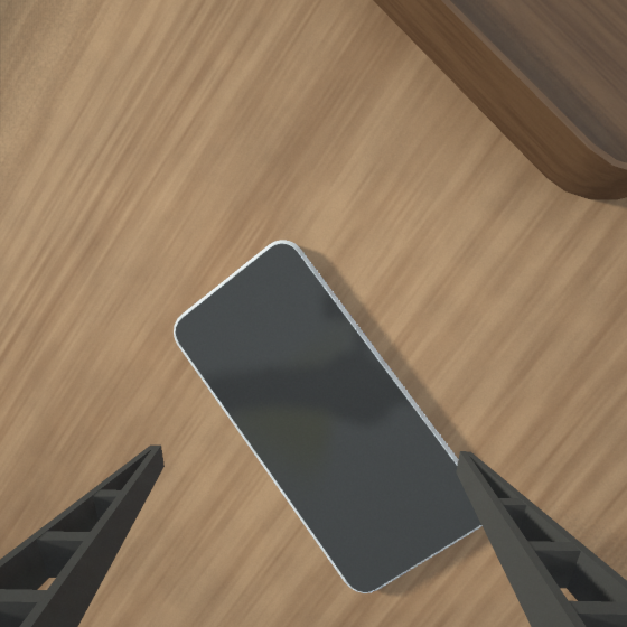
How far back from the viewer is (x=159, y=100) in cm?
16.6

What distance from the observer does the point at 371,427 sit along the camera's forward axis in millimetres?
148

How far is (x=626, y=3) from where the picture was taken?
0.136m

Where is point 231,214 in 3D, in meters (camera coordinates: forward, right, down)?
(0.163, -0.041, -0.049)

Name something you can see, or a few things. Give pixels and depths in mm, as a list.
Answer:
- phone (327,418): 150 mm

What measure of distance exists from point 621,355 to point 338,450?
5.14 inches

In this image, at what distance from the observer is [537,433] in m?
0.147

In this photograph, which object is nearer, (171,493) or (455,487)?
(455,487)

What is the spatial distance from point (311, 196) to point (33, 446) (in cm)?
20.3

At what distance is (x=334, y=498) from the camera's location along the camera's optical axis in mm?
151

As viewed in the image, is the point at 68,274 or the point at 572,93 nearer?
the point at 572,93

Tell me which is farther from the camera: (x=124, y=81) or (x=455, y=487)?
(x=124, y=81)

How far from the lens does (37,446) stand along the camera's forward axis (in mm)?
180

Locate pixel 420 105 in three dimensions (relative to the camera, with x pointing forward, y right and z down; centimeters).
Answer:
(15.0, 4.9, -9.6)

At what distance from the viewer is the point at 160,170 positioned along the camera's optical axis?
0.548 ft

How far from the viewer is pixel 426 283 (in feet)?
0.497

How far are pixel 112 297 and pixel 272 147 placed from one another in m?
0.113

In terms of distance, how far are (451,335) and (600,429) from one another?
0.246ft
